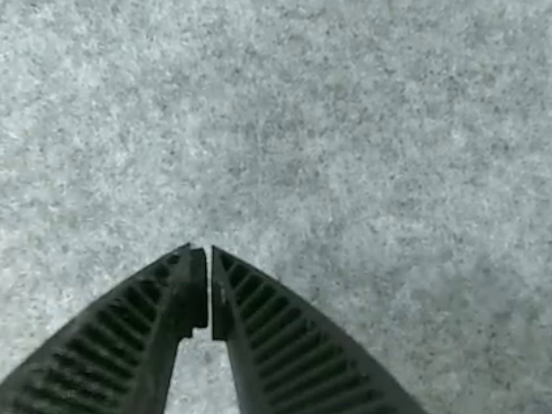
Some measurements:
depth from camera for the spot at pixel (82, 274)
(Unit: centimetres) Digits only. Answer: 14.5
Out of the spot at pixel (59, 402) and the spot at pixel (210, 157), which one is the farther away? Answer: spot at pixel (210, 157)
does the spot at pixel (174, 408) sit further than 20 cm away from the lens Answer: No.
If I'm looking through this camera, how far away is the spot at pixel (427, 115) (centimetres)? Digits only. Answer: 14.7
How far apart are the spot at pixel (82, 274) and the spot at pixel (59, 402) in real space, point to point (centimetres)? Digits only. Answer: 6.2
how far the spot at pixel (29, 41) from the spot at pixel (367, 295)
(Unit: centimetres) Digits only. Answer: 10.4
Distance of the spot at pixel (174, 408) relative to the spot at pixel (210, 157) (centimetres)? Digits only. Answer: 6.2
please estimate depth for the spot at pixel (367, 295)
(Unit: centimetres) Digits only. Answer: 14.8
